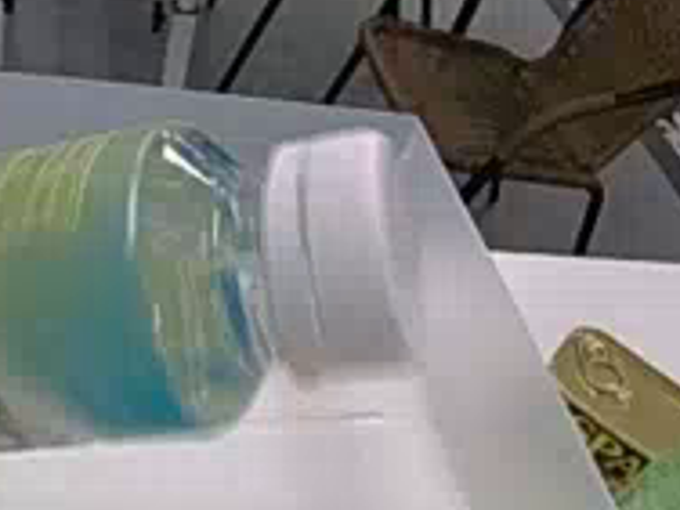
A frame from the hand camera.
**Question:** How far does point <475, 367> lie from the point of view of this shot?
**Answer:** 35.9 centimeters

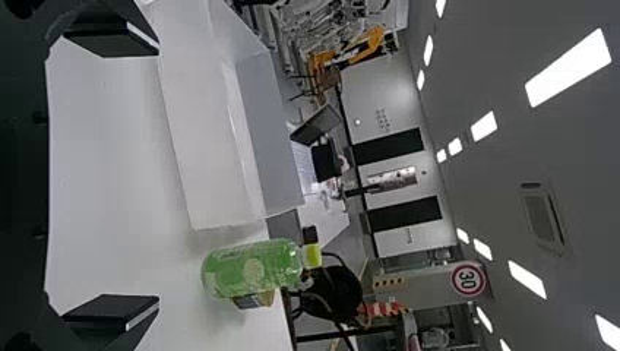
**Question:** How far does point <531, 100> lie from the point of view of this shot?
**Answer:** 328.1 centimeters

